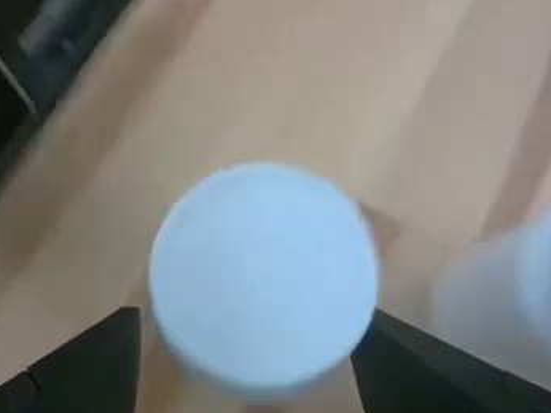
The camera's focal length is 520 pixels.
breadth of the round cap @ (265, 252): 3.8 centimetres
the round cap @ (265, 252) distance from viewpoint: 8.9 centimetres
